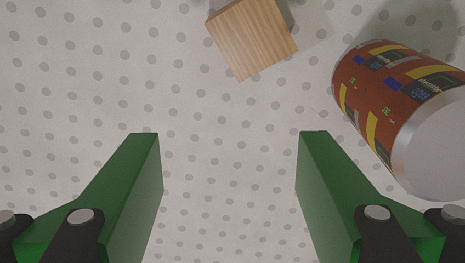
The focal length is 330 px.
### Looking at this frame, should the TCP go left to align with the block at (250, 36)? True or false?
false

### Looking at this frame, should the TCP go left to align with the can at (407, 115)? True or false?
false

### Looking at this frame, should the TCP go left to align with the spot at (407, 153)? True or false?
false

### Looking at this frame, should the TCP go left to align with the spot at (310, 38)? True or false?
false

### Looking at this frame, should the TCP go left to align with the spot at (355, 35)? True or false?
false

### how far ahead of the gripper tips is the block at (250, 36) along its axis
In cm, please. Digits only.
12.0

